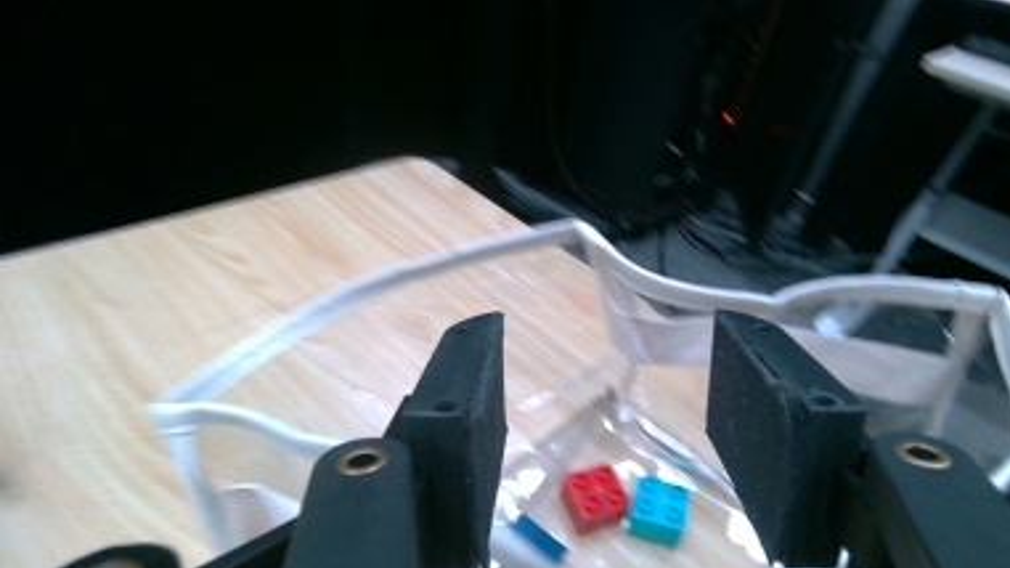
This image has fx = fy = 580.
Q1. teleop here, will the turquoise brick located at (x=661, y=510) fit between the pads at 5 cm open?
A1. Yes

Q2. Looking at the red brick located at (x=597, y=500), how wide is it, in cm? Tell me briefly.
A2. About 3.6 cm.

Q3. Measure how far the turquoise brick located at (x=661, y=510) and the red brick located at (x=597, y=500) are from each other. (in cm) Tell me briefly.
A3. Best guess: 3.8 cm.

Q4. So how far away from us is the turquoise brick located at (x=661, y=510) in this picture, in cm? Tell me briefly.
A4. The turquoise brick located at (x=661, y=510) sits about 33.4 cm away.

